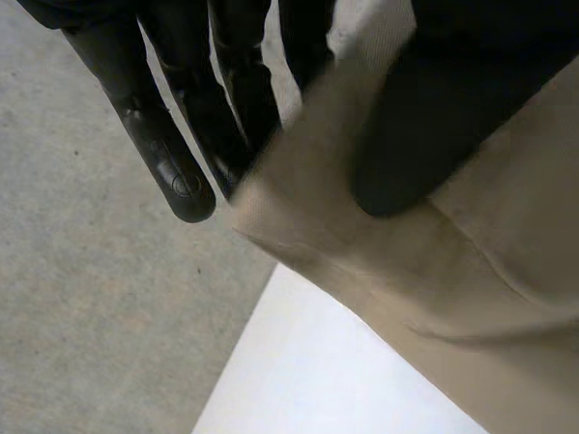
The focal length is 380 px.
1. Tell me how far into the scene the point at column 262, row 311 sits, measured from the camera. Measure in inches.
21.1 in
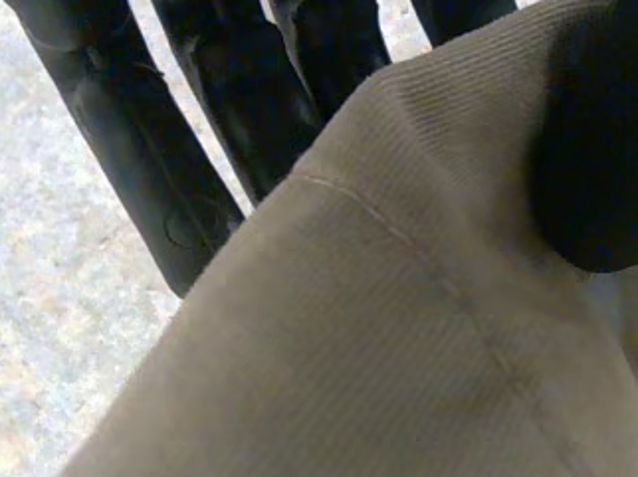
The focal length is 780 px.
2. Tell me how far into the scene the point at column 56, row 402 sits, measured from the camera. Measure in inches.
25.0 in
